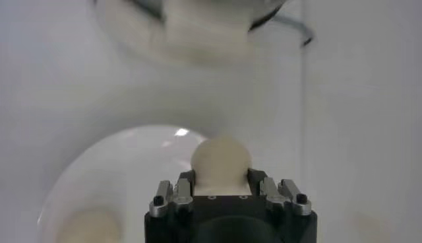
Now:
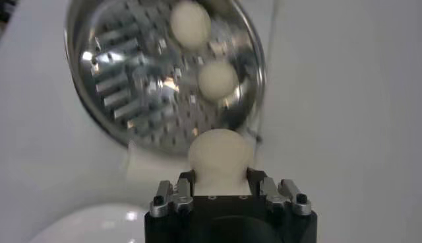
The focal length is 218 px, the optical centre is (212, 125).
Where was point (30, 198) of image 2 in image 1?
[52, 132]
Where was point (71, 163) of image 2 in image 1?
[90, 87]
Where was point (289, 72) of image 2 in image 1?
out of view
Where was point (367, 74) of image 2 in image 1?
out of view
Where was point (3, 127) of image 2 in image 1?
out of view
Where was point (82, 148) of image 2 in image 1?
[99, 67]
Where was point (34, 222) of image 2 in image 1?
[64, 159]
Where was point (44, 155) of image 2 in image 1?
[54, 79]
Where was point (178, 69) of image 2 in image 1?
out of view
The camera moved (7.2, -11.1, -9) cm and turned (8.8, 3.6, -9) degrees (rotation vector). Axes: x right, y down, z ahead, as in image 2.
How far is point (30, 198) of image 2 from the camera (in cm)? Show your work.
In image 1: (52, 132)
Lens distortion: small
Corrected for the turn = (52, 132) rotated by (-8.8, -3.6, 9) degrees = (27, 139)
Disparity in y = 139 − 198 = -59 px
Pixels from centre = 139 − 125 = 14 px
Depth = (focal length × move down − pixels from centre × move ahead) / disparity = (218 × (-11.1) − 14 × (-9)) / (-59) = (-2419.8 − (-126)) / (-59) = -2293.8 / (-59) = 38.9 cm
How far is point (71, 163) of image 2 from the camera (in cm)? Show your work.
In image 1: (90, 87)
Lens distortion: small
Corrected for the turn = (90, 87) rotated by (-8.8, -3.6, 9) degrees = (79, 100)
Disparity in y = 100 − 163 = -63 px
Pixels from centre = 100 − 125 = -25 px
Depth = (focal length × move down − pixels from centre × move ahead) / disparity = (218 × (-11.1) − (-25) × (-9)) / (-63) = (-2419.8 − 225) / (-63) = -2644.8 / (-63) = 42.0 cm
